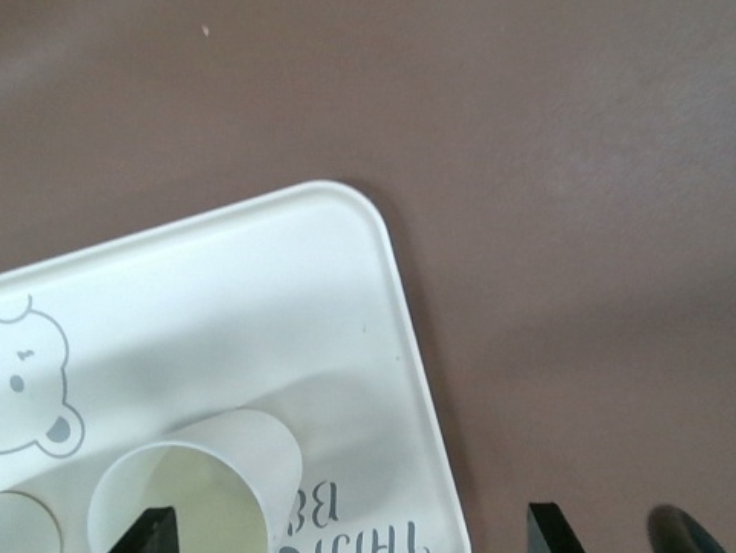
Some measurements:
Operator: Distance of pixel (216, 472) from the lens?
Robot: Looks like 31.1 cm.
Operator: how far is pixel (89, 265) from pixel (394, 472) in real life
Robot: Approximately 19.2 cm.
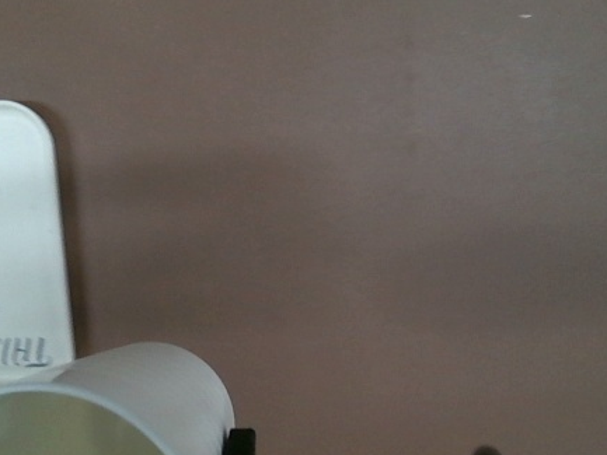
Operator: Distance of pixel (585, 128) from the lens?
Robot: Looks like 38.3 cm.
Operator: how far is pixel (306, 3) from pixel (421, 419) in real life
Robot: Approximately 31.0 cm.
